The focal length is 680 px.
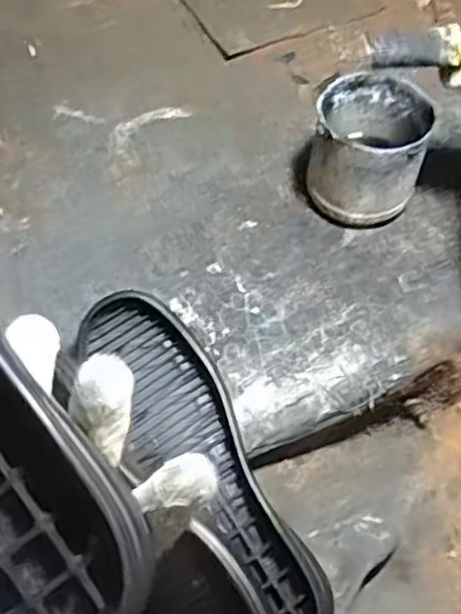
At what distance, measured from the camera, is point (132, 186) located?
61.0 cm

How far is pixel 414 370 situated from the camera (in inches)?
20.56

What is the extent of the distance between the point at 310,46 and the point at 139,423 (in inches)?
17.06

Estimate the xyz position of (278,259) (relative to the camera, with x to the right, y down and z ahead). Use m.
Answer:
(0.040, -0.039, 0.569)

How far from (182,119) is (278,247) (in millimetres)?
164

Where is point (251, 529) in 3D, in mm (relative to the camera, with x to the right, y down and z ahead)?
(15, 156, 465)

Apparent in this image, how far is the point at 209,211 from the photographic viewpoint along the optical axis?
59.5 centimetres

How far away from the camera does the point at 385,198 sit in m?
0.551

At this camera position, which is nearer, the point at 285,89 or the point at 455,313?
the point at 455,313

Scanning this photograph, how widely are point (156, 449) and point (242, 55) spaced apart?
0.409 meters

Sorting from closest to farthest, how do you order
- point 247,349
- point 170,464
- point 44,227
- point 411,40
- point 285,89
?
point 170,464
point 411,40
point 247,349
point 44,227
point 285,89

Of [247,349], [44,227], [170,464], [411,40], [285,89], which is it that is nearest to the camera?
[170,464]

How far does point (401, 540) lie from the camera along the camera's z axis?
48.6 centimetres

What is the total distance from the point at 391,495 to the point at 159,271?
0.851ft

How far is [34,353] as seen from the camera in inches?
11.49

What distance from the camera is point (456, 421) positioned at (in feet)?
1.939

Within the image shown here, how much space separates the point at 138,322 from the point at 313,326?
0.442 feet

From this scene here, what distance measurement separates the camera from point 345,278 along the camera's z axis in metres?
0.556

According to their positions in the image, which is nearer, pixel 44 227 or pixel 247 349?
pixel 247 349

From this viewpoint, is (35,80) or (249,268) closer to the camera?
(249,268)

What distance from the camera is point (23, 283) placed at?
1.833 feet

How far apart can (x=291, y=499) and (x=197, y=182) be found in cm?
28.6

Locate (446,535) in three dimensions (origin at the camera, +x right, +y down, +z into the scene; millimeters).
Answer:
(176, 186, 532)
